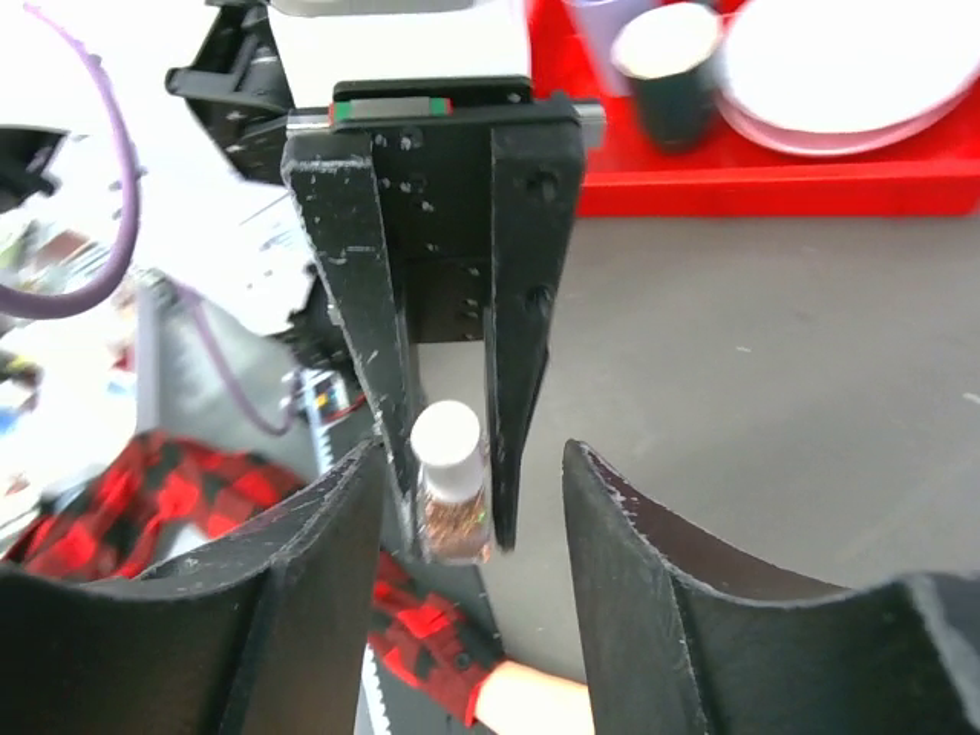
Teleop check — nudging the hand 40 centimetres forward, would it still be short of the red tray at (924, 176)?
No.
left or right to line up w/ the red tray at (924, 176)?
right
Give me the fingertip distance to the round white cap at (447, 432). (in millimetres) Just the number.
11
